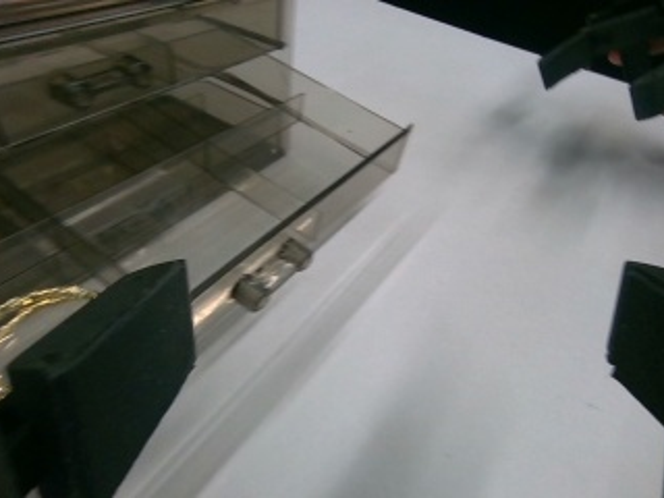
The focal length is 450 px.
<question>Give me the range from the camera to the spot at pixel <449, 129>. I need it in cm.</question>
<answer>35.5 cm</answer>
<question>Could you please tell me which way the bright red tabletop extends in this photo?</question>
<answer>The surface is actually white rather than bright red, and it extends across the right side of the photo.</answer>
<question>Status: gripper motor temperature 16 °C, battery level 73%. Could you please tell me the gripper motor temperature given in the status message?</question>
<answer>The gripper motor temperature is 16 °C.</answer>
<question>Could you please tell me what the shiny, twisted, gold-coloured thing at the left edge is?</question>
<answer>It looks like a piece of gold-coloured jewellery, such as a bracelet or chain.</answer>
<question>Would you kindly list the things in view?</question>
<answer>Smoky clear drawers, handles, gold jewellery, dark gripper fingers, white surface</answer>
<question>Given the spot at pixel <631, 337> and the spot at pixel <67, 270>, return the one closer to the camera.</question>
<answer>the spot at pixel <631, 337></answer>
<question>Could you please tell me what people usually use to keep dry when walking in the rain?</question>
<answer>An umbrella or a raincoat</answer>
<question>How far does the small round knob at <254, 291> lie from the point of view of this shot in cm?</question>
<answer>15.8 cm</answer>
